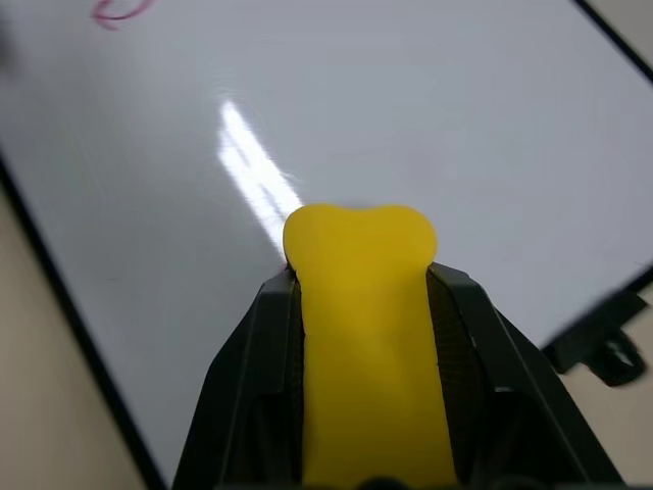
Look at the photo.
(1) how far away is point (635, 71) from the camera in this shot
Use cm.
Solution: 13.9
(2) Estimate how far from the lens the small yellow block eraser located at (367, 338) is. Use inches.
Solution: 3.4
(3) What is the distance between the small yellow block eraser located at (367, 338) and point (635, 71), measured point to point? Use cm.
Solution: 13.9
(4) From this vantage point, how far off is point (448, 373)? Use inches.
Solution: 3.0
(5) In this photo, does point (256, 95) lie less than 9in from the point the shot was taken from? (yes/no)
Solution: yes
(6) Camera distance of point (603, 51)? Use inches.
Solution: 5.5
